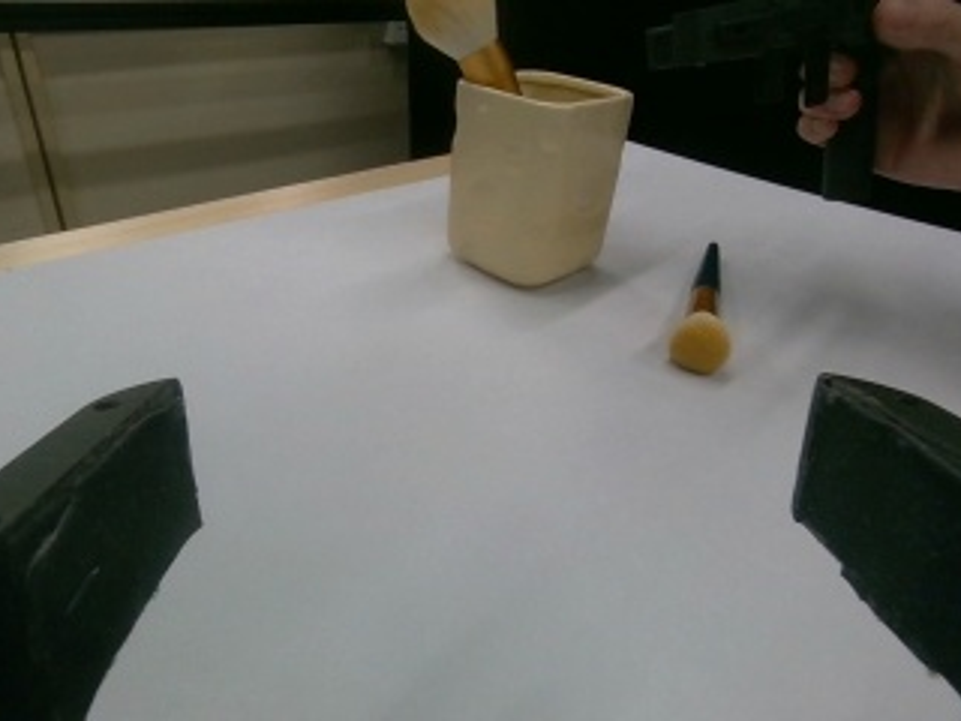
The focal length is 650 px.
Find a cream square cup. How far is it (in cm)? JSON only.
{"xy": [539, 145], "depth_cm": 34.3}
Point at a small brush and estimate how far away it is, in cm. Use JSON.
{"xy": [457, 37], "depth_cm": 34.1}
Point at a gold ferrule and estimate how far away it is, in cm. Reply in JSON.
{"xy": [485, 67], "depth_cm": 35.4}
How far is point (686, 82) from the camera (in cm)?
96.8
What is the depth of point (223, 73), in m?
1.464
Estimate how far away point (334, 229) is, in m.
0.456
